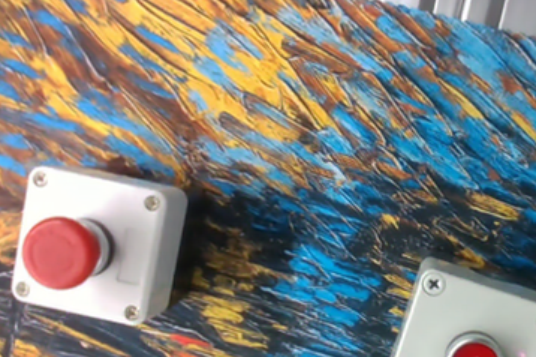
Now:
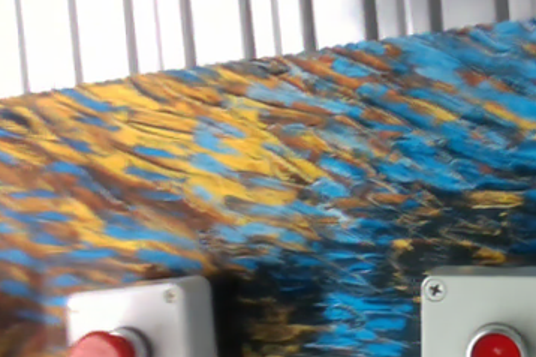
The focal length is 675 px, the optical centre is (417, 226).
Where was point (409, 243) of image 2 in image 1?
[396, 221]
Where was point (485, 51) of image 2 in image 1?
[531, 64]
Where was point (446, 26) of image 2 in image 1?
[502, 25]
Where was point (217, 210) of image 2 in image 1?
[209, 123]
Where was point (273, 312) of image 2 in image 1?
[237, 245]
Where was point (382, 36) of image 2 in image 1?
[436, 11]
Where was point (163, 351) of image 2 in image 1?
[125, 257]
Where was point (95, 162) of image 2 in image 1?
[86, 27]
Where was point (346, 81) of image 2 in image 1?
[385, 41]
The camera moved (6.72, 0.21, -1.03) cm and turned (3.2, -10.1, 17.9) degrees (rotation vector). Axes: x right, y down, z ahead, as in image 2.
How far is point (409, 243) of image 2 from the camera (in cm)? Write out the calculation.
Same point in image 1: (396, 221)
Lens distortion: small
With the camera's turn undone = (396, 221) rotated by (-3.2, 10.1, -17.9) degrees = (519, 246)
Disparity in x = 519 - 409 = 110 px
Pixels from centre = 519 - 417 = 102 px
Depth = (focal length * move right - pixels from centre * move ahead) / disparity = (675 * 6.72 - 102 * (-1.03)) / 110 = (4536 - (-105.06)) / 110 = 4641.06 / 110 = 42.2 cm
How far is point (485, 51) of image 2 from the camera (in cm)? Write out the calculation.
Same point in image 1: (531, 64)
Lens distortion: small
With the camera's turn undone = (531, 64) rotated by (-3.2, 10.1, -17.9) degrees = (602, 51)
Disparity in x = 602 - 485 = 117 px
Pixels from centre = 602 - 417 = 185 px
Depth = (focal length * move right - pixels from centre * move ahead) / disparity = (675 * 6.72 - 185 * (-1.03)) / 117 = (4536 - (-190.55)) / 117 = 4726.55 / 117 = 40.4 cm
